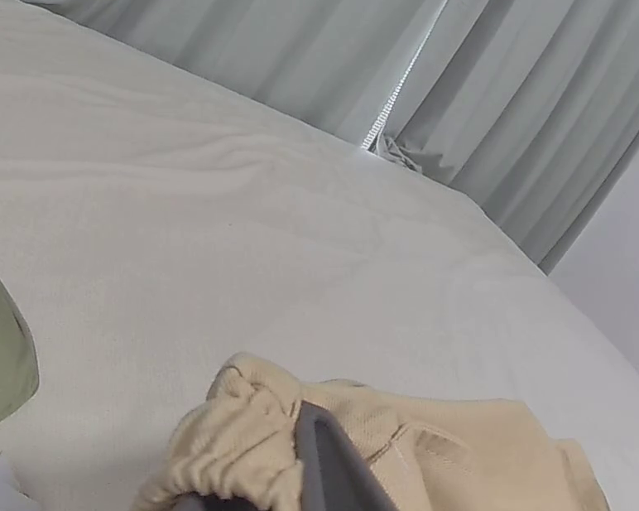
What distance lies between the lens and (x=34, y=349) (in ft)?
0.780

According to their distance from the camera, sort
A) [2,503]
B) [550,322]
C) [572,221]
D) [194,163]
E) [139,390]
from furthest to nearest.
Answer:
[572,221] > [550,322] > [194,163] > [139,390] > [2,503]

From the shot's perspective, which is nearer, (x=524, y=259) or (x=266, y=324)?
(x=266, y=324)

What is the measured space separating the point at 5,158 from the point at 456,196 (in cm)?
145.7

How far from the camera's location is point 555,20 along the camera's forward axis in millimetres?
1256

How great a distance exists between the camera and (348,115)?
1.295 metres

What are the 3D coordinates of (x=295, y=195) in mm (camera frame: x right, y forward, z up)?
(-39, 702, 97)

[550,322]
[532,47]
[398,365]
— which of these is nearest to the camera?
[398,365]

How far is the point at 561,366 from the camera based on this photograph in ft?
2.389

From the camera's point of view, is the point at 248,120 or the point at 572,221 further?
the point at 572,221

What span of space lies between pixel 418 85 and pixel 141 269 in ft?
3.917

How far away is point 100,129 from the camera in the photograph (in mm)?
509

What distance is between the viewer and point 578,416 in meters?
0.597

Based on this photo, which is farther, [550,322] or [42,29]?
[550,322]

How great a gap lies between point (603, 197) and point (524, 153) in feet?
2.048

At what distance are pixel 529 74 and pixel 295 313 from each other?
146.1 centimetres

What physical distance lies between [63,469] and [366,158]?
114.7 cm

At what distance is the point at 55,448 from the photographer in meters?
0.208

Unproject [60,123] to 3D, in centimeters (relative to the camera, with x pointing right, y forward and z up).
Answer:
(-32.2, 45.7, 15.6)

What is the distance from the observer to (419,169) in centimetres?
150.8

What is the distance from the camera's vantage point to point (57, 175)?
38.3 cm

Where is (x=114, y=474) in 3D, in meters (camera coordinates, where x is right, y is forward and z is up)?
(-0.112, 0.218, -0.128)

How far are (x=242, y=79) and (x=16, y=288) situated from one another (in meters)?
0.992
